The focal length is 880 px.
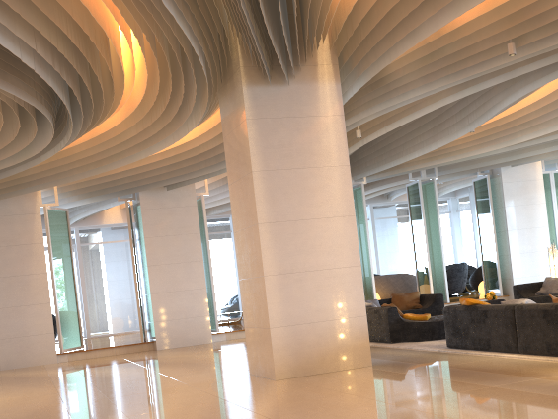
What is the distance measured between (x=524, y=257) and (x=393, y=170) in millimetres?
4366

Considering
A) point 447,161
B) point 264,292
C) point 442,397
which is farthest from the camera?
point 447,161

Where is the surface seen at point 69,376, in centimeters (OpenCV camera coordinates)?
(-353, 282, 1498)

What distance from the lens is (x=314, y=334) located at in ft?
34.5

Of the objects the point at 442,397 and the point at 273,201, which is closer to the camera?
the point at 442,397

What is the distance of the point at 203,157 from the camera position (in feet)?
56.1

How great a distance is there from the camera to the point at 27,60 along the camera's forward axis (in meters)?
8.83

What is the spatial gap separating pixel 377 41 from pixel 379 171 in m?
10.8

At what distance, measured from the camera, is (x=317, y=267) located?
1062 centimetres

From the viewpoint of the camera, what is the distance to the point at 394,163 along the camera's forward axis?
1968cm

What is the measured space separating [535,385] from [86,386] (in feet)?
23.7

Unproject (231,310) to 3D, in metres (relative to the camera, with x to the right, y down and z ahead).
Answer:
(-1.50, 3.22, 27.85)

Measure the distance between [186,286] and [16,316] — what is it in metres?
3.62

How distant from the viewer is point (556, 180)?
2340cm

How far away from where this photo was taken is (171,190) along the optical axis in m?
20.0

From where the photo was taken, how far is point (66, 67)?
10065 mm

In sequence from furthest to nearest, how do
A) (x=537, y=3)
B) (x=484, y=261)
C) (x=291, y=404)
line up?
(x=484, y=261) → (x=537, y=3) → (x=291, y=404)

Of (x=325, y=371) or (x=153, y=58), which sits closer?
(x=325, y=371)

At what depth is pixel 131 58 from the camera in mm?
11954

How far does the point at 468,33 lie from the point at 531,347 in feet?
12.4

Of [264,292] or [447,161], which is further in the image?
[447,161]

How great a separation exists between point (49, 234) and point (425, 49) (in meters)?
11.0

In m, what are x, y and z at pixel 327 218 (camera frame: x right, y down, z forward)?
(0.59, 0.12, 10.72)
